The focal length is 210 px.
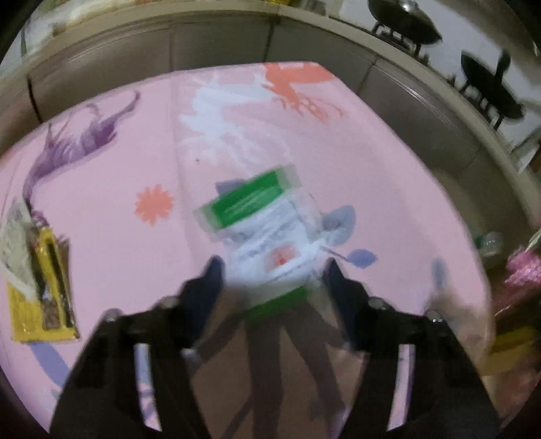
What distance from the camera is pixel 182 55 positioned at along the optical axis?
0.401m

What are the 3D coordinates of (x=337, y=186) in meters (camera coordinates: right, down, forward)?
(0.056, -0.025, 0.178)

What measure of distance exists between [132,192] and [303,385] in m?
0.177

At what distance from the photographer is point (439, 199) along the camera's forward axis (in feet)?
0.690

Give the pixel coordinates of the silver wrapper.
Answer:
(13, 236)

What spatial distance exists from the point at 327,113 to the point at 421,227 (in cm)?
17.8

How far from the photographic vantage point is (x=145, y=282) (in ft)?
0.343

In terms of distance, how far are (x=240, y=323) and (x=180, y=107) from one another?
211 mm

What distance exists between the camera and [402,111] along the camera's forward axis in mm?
432

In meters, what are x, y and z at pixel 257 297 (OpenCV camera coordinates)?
(-0.010, 0.050, 0.118)

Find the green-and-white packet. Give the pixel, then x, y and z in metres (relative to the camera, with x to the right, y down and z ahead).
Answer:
(260,222), at (-0.008, 0.005, 0.126)

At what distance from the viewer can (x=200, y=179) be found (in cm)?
14.9

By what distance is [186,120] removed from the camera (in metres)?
0.179

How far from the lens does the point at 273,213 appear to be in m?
0.132

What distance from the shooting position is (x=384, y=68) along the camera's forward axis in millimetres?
392

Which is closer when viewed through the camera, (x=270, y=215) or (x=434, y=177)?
(x=270, y=215)

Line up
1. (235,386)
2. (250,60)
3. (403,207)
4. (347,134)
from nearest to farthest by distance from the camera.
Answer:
(235,386) → (403,207) → (347,134) → (250,60)

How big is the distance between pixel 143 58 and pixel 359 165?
0.536m

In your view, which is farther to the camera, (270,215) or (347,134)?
(347,134)
